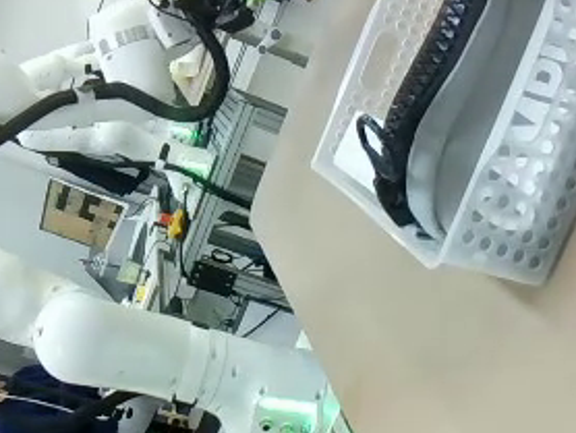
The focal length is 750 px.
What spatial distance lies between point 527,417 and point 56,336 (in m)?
0.618

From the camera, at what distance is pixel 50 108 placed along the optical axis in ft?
3.465

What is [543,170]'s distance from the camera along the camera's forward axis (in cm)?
38.5

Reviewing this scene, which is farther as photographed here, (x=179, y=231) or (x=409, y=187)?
(x=179, y=231)

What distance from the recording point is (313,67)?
1069mm

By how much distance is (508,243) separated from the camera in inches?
15.37

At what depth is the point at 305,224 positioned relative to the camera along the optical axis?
860 millimetres

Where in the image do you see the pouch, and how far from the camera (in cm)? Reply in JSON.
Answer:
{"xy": [485, 65], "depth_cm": 41.3}

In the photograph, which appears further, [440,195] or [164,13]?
[164,13]

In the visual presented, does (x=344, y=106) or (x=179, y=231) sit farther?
(x=179, y=231)

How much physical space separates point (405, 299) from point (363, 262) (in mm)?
110

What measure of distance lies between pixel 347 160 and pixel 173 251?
1.903 m

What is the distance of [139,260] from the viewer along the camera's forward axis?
2810mm

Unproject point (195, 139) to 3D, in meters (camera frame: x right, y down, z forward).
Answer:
(-0.295, -0.248, 2.381)

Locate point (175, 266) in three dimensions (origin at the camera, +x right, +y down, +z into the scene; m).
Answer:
(-0.369, 0.160, 2.416)

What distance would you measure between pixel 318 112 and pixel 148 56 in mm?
300

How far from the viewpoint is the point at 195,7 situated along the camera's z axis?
1.023 m

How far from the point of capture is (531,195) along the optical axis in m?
0.388
